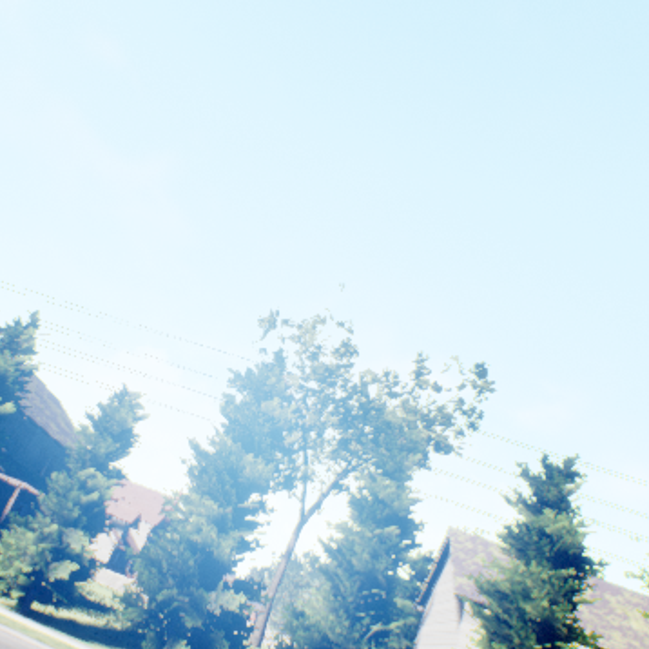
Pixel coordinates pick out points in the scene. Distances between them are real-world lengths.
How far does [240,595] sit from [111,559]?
40.6 meters

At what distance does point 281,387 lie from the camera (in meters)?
22.7

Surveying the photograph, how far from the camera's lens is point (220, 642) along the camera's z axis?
17509mm

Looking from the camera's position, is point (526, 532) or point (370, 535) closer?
point (370, 535)

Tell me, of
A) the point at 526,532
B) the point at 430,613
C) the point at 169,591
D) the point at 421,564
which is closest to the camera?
the point at 169,591

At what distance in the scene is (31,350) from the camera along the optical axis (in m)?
23.7

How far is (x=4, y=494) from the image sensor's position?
31.2m

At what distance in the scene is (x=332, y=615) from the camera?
18372mm

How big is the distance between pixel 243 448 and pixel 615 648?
20633 mm

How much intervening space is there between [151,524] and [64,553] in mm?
46124

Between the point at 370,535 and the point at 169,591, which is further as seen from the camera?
the point at 370,535

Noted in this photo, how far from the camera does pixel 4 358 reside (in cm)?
2232

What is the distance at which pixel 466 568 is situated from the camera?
31272 mm

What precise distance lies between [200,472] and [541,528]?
12016mm

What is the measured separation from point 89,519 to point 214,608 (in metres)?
6.06

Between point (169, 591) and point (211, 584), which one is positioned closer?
point (169, 591)

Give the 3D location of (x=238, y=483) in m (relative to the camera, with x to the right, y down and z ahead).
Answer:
(-3.18, 5.82, 20.43)

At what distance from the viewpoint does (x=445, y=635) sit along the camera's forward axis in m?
30.3

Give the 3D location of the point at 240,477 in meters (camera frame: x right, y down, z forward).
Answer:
(-3.16, 5.70, 20.75)

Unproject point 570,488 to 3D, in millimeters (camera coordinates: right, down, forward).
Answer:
(8490, 5911, 21557)

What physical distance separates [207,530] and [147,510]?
51.0 m

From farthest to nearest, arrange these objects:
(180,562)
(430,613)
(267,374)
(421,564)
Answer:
(421,564)
(430,613)
(267,374)
(180,562)

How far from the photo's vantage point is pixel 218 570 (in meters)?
19.2
